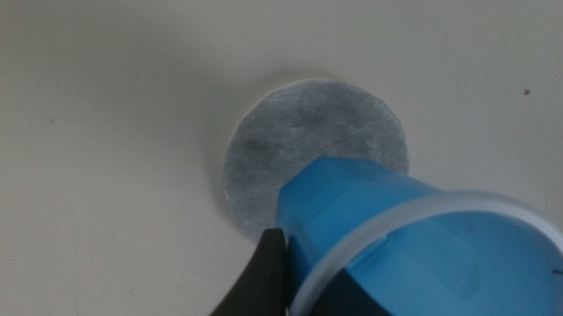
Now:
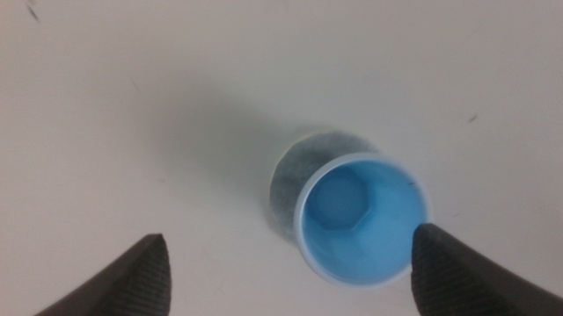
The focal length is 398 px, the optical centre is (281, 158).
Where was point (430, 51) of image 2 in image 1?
out of view
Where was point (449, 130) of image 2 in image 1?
[495, 104]
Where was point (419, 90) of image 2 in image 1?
[467, 39]
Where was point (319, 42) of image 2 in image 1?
out of view
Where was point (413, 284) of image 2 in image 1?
on the gripper
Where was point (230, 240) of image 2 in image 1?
[155, 223]
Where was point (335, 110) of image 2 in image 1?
[343, 47]
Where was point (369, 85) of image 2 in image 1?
[399, 17]
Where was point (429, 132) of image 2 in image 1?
[468, 104]
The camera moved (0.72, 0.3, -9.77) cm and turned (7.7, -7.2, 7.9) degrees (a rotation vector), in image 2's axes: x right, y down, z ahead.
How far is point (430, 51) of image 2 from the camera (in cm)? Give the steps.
Same point in image 1: out of view, so can't triangulate
Depth ≈ 28.0 cm
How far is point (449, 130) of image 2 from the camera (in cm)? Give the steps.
Same point in image 1: (495, 104)
Lens distortion: small
With the camera's turn undone = (495, 104) rotated by (-7.7, 7.2, -7.9) degrees = (554, 121)
Disparity in x = 554 - 449 = 105 px
Pixels from centre = 554 - 281 = 273 px
Depth = (focal length * move right - pixels from centre * move ahead) / disparity = (398 * 0.72 - 273 * (-9.77)) / 105 = (286.56 - (-2667.21)) / 105 = 2953.77 / 105 = 28.1 cm
